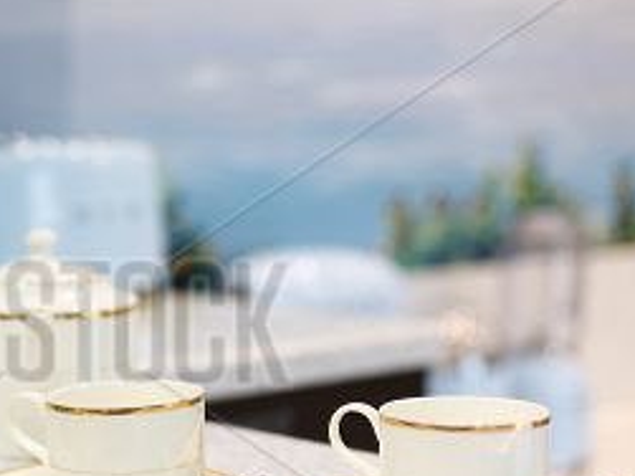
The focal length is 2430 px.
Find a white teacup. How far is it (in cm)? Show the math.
Location: (454, 462)
Opposite edges: (335, 449), (547, 469)
Span in the image = √((547 - 335)² + (469 - 449)²) = 213 px
True span ≈ 11.0 cm
Depth = focal length × true span / span in the image = 2430 × 11.0 / 213 = 125.5 cm
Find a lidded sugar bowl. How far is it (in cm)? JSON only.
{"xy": [29, 338], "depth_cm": 150.9}
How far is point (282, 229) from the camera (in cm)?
294.9
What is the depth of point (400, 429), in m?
1.261
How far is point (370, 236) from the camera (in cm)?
307.7
